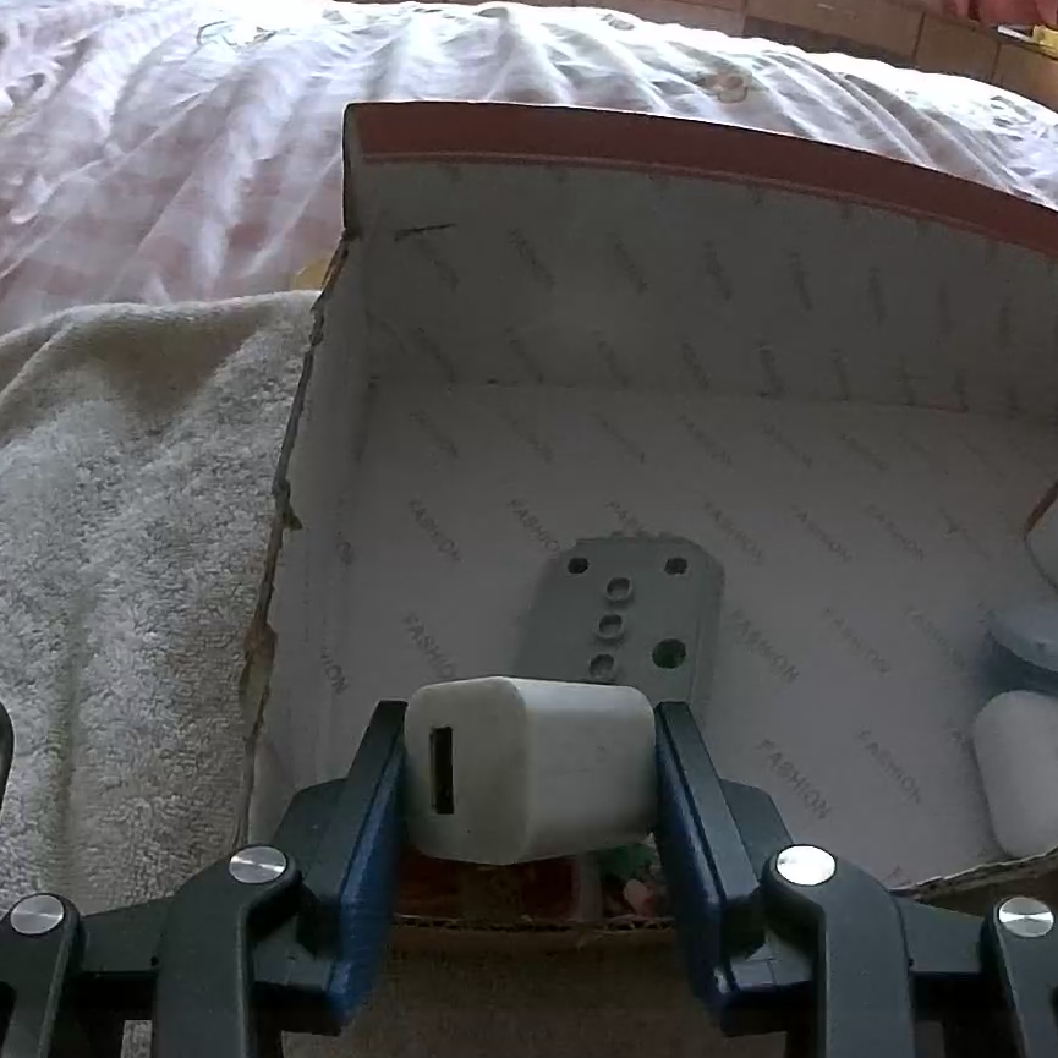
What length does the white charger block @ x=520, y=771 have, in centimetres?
Approx. 3.5 cm
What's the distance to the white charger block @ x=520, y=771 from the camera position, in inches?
Approx. 3.6 in
